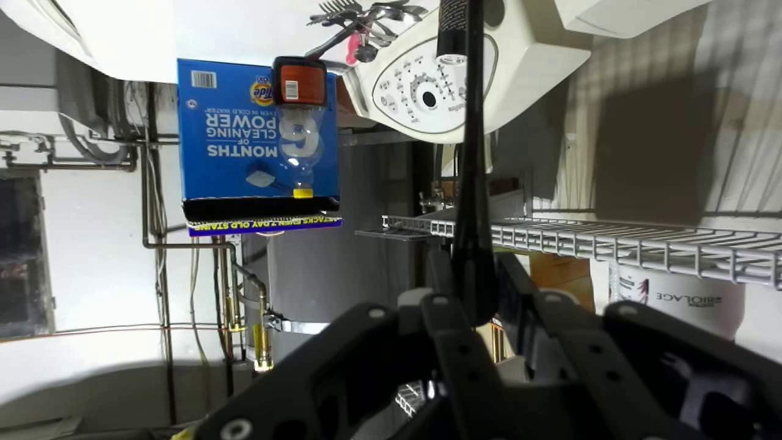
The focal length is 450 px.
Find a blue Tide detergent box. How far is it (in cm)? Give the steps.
Position in the image: (259, 145)
Edge pixels: (256, 66), (262, 231)
Size in the image = √((262 − 256)² + (231 − 66)²) = 165 px
Real size ≈ 31.6 cm
Distance = focal length × real size ÷ size in the image = 450 × 31.6 ÷ 165 = 86.2 cm
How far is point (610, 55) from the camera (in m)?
0.810
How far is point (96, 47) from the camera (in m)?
0.739
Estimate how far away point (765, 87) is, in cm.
59.4
